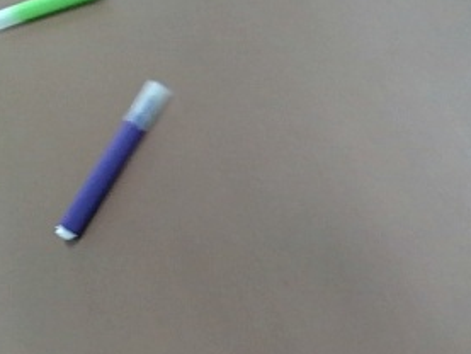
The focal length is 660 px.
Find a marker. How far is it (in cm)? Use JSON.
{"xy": [152, 96], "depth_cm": 48.6}
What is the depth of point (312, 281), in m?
0.388
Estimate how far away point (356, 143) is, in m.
0.404
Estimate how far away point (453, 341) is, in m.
0.341
